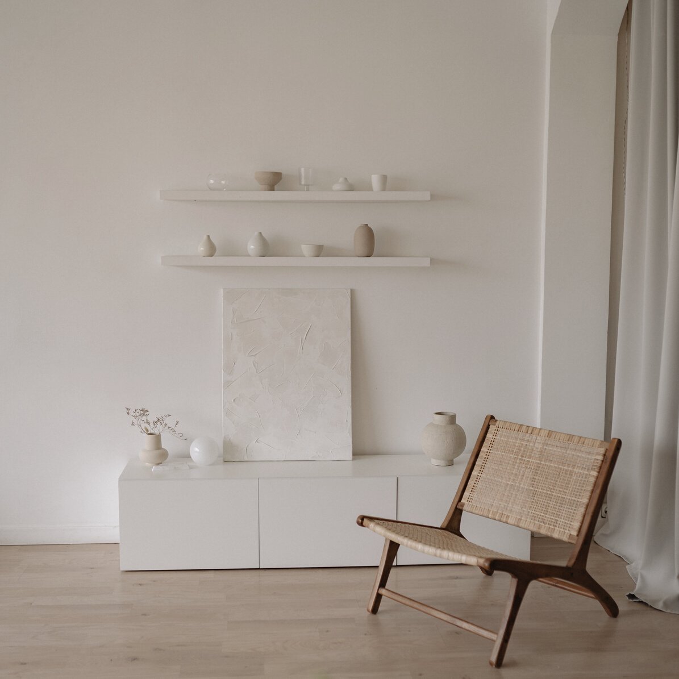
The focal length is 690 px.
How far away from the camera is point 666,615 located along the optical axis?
263 centimetres

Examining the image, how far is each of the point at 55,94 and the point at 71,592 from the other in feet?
7.19

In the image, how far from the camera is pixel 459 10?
324 centimetres

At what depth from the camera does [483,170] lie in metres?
3.32

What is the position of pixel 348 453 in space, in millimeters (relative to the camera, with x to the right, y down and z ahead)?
(43, 546, 3311)

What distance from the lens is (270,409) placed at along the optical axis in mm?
3305

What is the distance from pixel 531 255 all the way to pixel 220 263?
4.90 feet

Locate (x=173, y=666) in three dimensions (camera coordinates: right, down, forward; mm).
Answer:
(-545, 1073, 2273)

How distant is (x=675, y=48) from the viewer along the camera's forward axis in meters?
2.74

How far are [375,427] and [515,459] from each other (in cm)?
81

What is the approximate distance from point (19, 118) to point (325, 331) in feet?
5.61

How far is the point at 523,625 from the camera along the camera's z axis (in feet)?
8.39

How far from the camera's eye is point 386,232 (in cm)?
333

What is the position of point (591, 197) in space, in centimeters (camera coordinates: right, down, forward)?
(120, -68, 330)

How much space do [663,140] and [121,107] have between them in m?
2.38

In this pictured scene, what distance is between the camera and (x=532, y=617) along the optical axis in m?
2.63

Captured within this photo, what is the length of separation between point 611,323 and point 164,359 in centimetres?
219

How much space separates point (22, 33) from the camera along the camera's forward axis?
3131 millimetres
